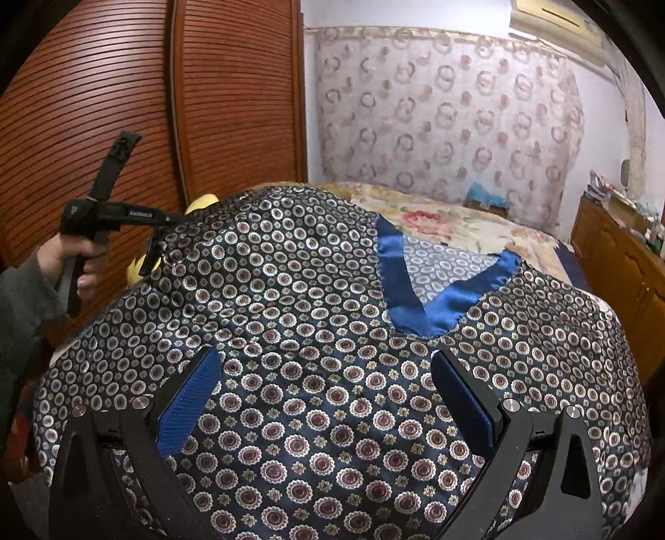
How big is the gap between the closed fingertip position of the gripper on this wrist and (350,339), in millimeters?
89

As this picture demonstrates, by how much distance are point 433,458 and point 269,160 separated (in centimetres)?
120.1

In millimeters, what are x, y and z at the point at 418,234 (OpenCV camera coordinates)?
(382, -168, 996)

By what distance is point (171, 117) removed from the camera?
0.612 m

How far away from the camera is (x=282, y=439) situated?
0.139 metres

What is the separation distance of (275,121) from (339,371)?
1180 mm

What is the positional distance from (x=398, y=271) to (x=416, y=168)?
74.41 inches

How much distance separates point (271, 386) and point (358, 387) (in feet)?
0.208

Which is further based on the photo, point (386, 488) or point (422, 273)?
point (422, 273)

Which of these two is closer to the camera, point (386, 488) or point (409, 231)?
point (386, 488)

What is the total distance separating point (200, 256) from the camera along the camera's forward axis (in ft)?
0.841

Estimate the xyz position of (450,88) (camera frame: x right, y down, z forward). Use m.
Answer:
(0.942, -1.402, 1.369)

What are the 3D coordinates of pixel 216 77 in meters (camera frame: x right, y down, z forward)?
(-0.393, -0.719, 0.658)

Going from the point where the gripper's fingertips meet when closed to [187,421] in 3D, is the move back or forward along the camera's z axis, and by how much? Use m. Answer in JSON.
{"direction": "back", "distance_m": 0.057}

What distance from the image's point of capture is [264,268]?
0.913ft

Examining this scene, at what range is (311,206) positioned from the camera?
0.341m

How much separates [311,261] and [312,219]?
6.5 centimetres

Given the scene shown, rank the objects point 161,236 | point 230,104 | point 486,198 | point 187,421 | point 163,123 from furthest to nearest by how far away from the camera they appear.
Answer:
1. point 486,198
2. point 230,104
3. point 163,123
4. point 161,236
5. point 187,421

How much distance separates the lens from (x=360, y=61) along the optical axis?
1528mm

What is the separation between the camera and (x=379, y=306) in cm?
24.6

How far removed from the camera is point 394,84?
5.048 feet

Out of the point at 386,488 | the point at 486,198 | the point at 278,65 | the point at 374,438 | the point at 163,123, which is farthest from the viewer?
the point at 486,198

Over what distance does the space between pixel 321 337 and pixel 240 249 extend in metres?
0.140

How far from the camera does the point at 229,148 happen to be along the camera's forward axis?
852 mm

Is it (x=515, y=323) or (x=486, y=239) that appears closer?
(x=515, y=323)

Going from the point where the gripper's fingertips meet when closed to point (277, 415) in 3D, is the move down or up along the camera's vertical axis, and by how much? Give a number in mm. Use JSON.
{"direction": "down", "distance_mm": 60}

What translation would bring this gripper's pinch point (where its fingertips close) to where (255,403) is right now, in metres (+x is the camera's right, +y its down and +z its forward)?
(-0.051, 0.055, 0.033)
